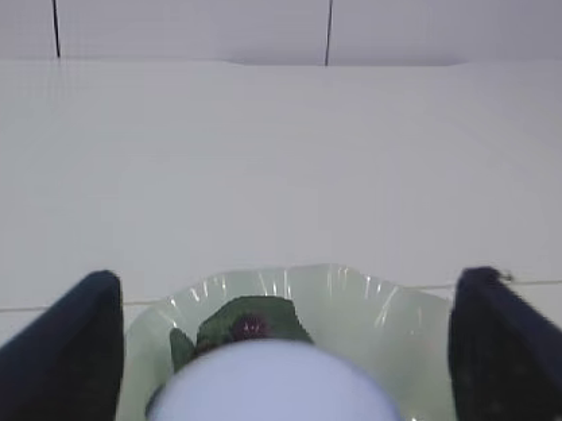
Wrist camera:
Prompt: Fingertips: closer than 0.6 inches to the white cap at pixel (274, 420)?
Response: No.

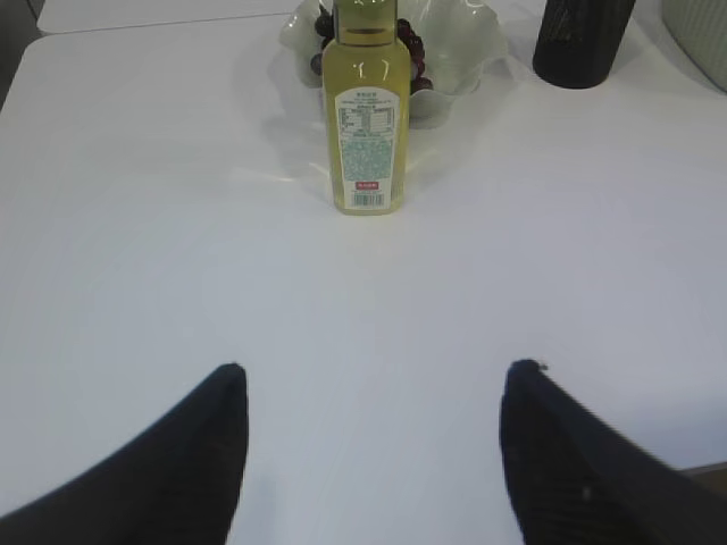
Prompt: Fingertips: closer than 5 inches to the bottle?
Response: No.

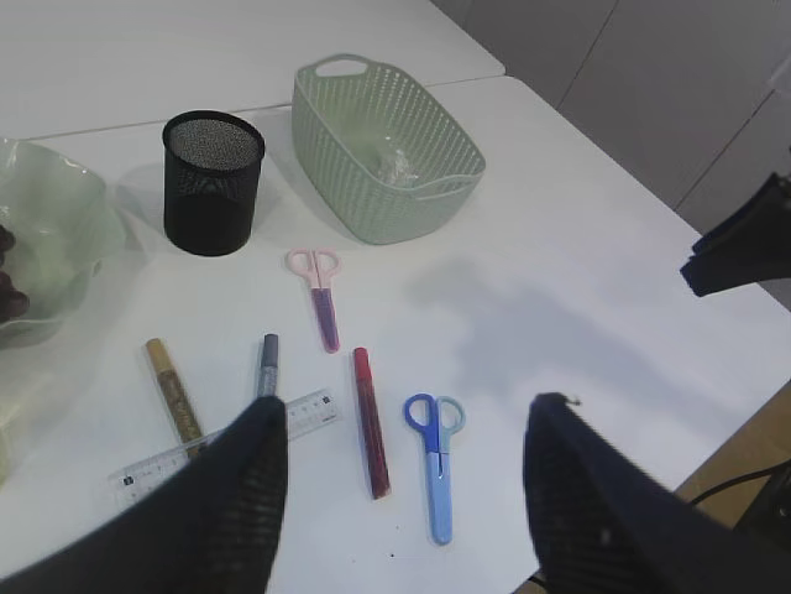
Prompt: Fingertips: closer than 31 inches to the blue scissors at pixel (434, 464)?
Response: Yes.

